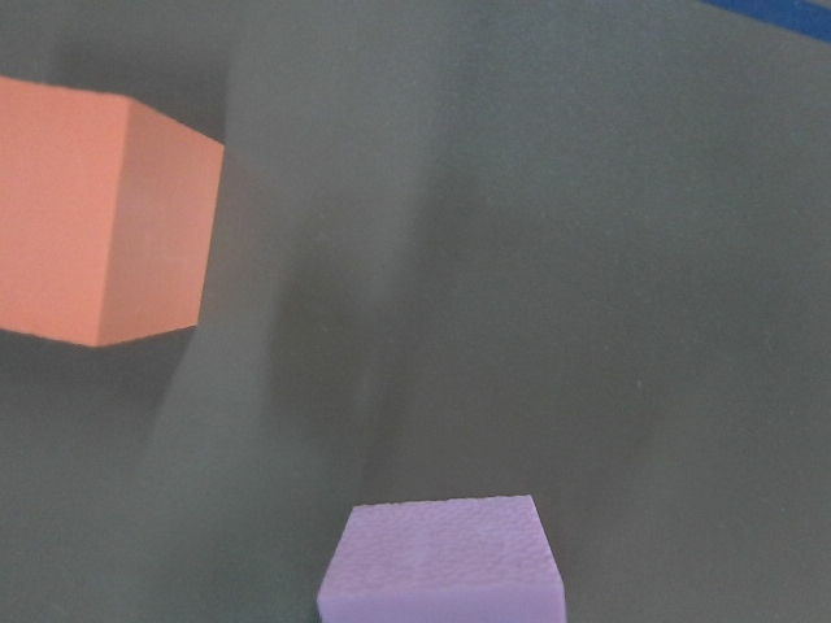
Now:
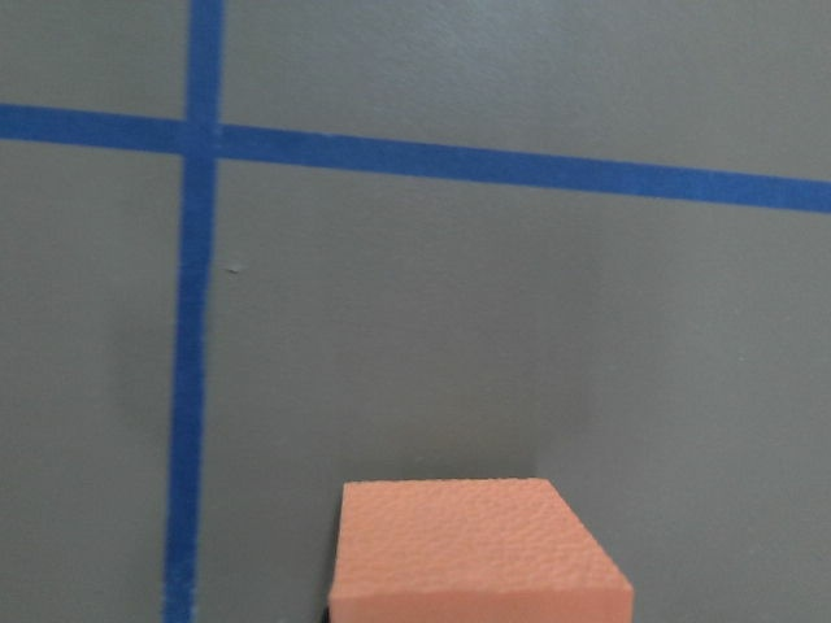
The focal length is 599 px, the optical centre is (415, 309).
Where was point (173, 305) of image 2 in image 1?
out of view
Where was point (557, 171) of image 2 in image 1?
out of view
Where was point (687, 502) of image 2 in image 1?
[269, 140]
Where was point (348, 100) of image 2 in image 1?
out of view
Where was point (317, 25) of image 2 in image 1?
out of view
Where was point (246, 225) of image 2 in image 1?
out of view
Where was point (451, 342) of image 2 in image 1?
out of view
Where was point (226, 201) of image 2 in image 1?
out of view
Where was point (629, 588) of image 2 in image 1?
moved
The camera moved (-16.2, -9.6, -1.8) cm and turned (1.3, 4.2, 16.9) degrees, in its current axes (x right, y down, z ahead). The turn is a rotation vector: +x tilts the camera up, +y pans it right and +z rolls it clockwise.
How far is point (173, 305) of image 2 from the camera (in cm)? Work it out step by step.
In image 1: out of view, so can't triangulate
Depth ≈ 18.4 cm
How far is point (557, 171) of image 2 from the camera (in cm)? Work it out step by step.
In image 1: out of view, so can't triangulate
Depth ≈ 18.8 cm
